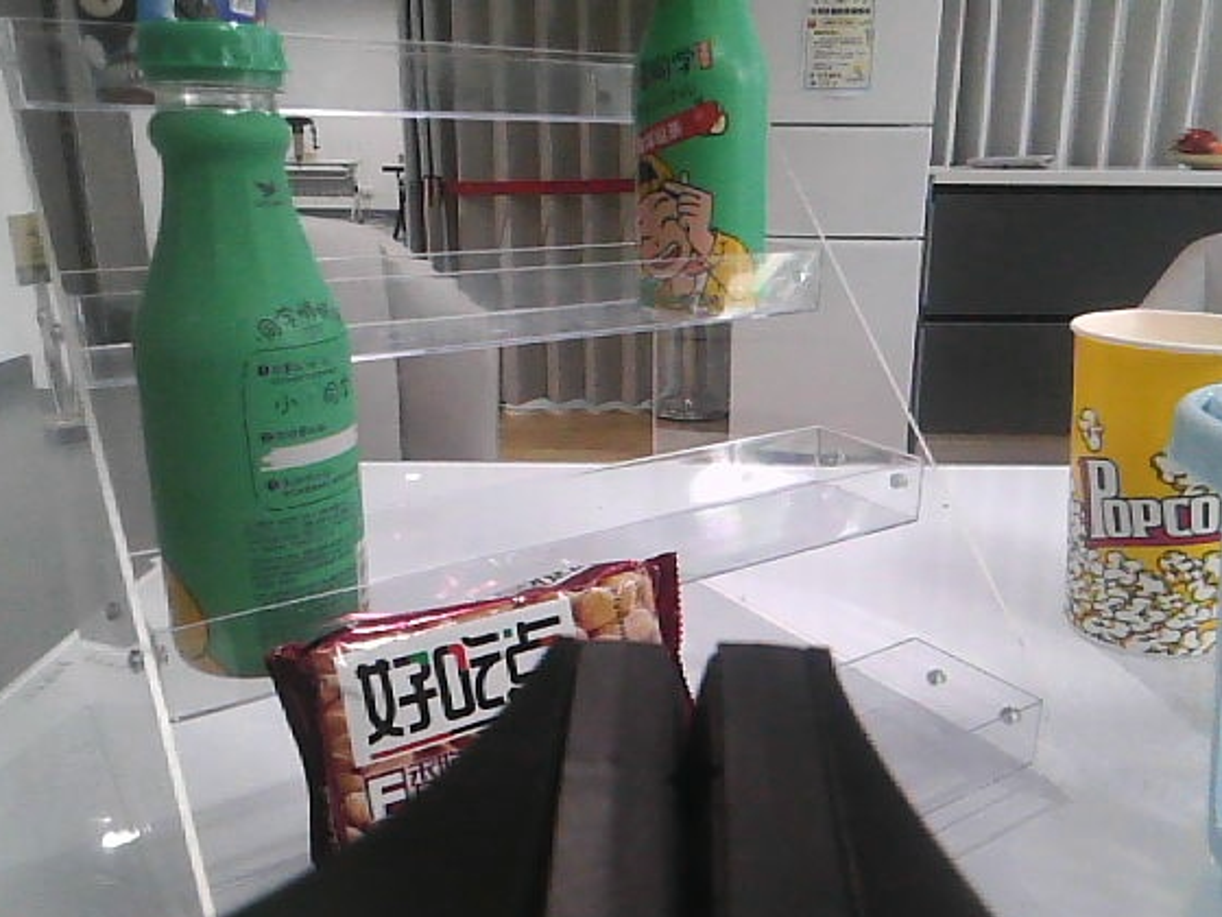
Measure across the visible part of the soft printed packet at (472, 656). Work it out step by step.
Physical size ≈ 13.0 cm
Edges: (300, 753), (643, 561)
Size in pixels = √((643 − 300)² + (753 − 561)²) = 393 px
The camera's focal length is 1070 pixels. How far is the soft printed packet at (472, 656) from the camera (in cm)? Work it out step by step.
Depth = focal length × physical size / size in pixels = 1070 × 13.0 / 393 = 35.4 cm
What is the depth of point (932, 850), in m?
0.081
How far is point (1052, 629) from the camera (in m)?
0.631
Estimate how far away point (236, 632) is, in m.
0.343
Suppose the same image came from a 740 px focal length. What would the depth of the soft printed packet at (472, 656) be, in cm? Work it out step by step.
Depth = focal length × physical size / size in pixels = 740 × 13.0 / 393 = 24.5 cm
